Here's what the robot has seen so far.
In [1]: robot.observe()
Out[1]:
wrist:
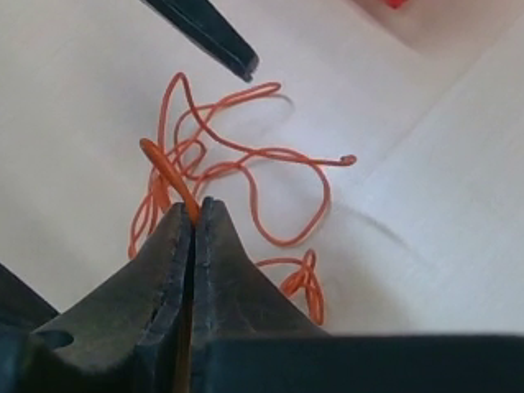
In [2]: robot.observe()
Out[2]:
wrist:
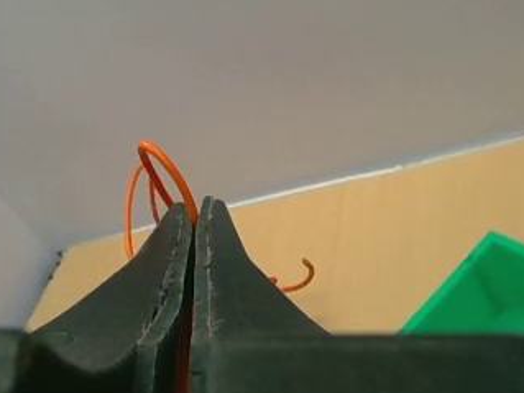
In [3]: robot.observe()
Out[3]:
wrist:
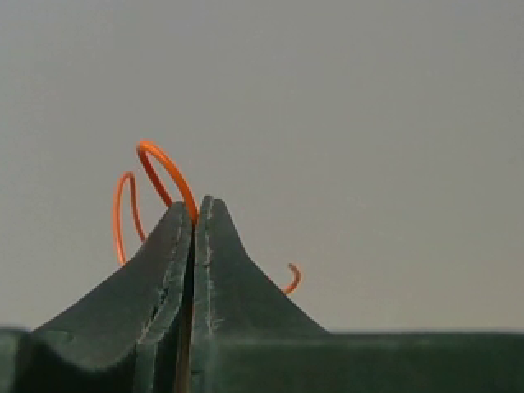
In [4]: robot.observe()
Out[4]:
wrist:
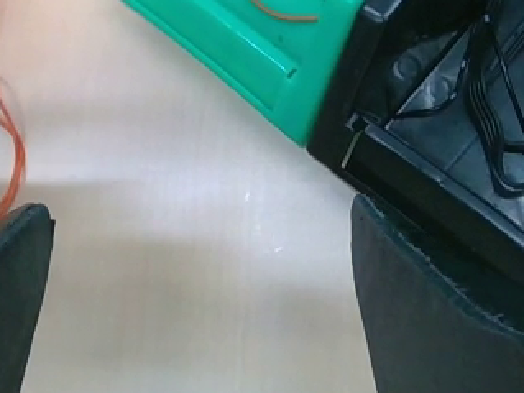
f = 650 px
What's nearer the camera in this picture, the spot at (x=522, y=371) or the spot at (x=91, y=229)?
The spot at (x=522, y=371)
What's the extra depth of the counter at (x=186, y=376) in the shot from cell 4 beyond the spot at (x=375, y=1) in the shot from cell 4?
Around 8.4 centimetres
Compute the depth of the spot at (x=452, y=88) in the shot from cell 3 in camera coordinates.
Around 46.5 centimetres
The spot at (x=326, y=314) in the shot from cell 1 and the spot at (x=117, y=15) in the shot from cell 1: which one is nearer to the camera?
The spot at (x=326, y=314) in the shot from cell 1
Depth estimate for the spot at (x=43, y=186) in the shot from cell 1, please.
Around 33.1 centimetres
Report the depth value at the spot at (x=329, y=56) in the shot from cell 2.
Around 73.5 centimetres
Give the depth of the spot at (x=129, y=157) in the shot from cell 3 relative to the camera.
Around 49.0 centimetres
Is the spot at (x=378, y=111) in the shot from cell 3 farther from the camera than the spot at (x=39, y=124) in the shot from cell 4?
Yes
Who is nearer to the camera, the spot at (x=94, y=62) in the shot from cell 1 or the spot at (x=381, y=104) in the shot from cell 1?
The spot at (x=381, y=104) in the shot from cell 1
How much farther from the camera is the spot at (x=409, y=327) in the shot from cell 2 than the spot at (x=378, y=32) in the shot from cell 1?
25.1 centimetres
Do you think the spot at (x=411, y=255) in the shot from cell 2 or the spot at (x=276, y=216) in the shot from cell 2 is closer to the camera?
The spot at (x=411, y=255) in the shot from cell 2
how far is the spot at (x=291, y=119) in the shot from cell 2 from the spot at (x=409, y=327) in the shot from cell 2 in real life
Around 34.4 centimetres
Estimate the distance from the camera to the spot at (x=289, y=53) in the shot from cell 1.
Around 31.0 centimetres
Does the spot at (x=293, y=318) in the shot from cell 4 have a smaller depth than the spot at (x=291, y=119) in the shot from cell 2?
Yes
